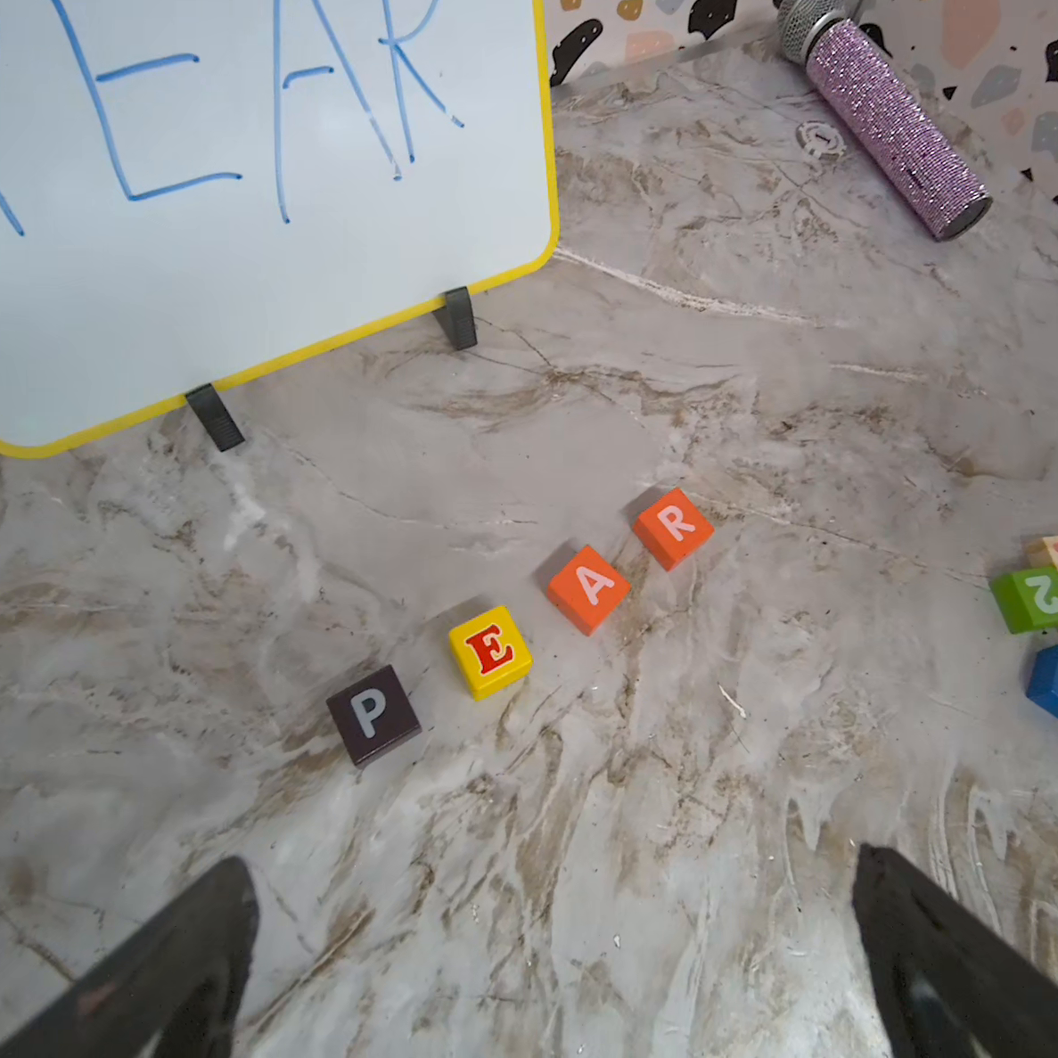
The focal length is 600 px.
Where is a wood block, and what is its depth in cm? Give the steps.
Position in the image: (586, 592)
Edge pixels: (564, 614), (611, 566)
Span in pixels = √((611 - 564)² + (614 - 566)²) = 67 px
True span ≈ 3.2 cm
Distance from the camera = focal length · true span / span in pixels = 600 · 3.2 / 67 = 28.7 cm
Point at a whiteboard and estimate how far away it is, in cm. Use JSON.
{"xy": [117, 194], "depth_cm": 23.9}
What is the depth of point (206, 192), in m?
0.254
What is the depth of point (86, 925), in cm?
22.3
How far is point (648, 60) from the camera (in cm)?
51.4
